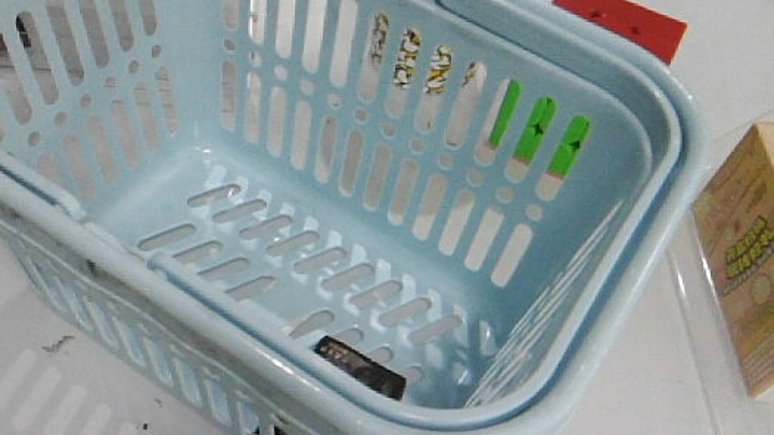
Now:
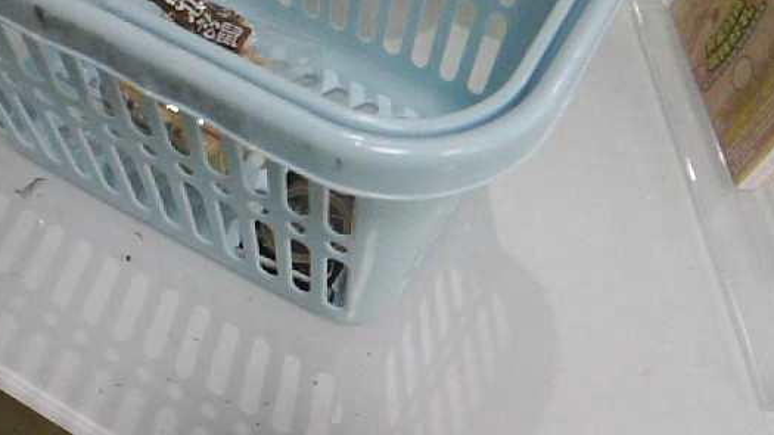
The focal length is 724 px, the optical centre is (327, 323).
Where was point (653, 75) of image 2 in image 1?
[673, 273]
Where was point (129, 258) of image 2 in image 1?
[146, 426]
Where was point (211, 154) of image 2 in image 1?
hidden
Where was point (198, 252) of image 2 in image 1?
[214, 425]
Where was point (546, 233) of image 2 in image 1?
[560, 431]
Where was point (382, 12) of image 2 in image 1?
[413, 205]
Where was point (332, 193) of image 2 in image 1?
hidden
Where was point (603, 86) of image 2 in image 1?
hidden
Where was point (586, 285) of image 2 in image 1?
out of view
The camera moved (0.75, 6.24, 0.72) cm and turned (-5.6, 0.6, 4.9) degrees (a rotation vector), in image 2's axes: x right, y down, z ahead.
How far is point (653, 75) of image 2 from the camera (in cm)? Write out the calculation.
Match in image 1: (673, 273)
Lens distortion: small
With the camera's turn undone = (673, 273) rotated by (5.6, -0.6, -4.9) degrees = (660, 172)
Disparity in y = 172 − 75 = 97 px
Pixels from centre = 172 − 323 = -151 px
Depth = (focal length × move down − pixels from centre × move ahead) ÷ disparity = (724 × 6.24 − (-151) × 0.72) ÷ 97 = (4517.76 − (-108.72)) ÷ 97 = 4626.48 ÷ 97 = 47.7 cm
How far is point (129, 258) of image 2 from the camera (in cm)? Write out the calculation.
Match in image 1: (146, 426)
Lens distortion: small
With the camera's turn undone = (146, 426) rotated by (5.6, -0.6, -4.9) degrees = (146, 370)
Disparity in y = 370 − 258 = 112 px
Pixels from centre = 370 − 323 = 47 px
Depth = (focal length × move down − pixels from centre × move ahead) ÷ disparity = (724 × 6.24 − 47 × 0.72) ÷ 112 = (4517.76 − 33.84) ÷ 112 = 4483.92 ÷ 112 = 40.0 cm
